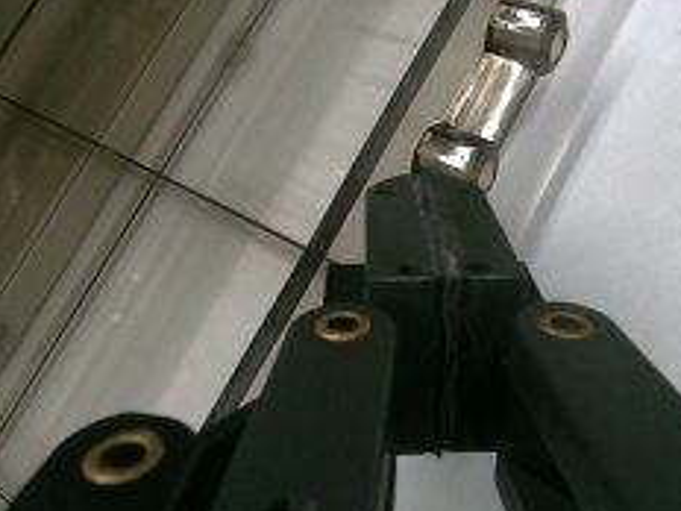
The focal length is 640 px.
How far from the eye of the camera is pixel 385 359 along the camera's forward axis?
0.200 feet

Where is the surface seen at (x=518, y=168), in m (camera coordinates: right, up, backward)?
(0.032, 0.016, -0.113)

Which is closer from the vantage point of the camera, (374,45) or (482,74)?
(482,74)

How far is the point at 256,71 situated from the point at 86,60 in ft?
0.132

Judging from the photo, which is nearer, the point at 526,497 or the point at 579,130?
the point at 526,497

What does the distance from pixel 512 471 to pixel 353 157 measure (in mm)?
75

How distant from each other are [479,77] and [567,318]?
0.045 metres

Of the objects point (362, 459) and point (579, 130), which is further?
point (579, 130)

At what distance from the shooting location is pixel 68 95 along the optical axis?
0.499ft

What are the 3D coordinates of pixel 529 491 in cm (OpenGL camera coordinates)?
(2.1, -2.6, -6.7)

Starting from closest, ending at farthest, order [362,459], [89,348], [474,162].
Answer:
[362,459] < [474,162] < [89,348]

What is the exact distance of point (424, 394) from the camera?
0.072 meters

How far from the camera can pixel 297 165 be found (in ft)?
0.439

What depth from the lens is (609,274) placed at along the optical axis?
0.326 ft

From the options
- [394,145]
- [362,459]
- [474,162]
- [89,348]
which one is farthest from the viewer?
[89,348]

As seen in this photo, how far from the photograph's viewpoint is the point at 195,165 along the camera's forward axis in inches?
5.75

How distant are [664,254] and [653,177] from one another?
14 millimetres

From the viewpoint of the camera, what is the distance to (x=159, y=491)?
5.0 cm

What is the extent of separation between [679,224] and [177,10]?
0.119 meters

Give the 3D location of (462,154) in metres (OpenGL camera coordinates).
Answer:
(0.018, 0.015, -0.094)

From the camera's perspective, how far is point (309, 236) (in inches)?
4.86

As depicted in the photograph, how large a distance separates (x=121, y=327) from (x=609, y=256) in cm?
9.9

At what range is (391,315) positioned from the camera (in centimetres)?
7.1
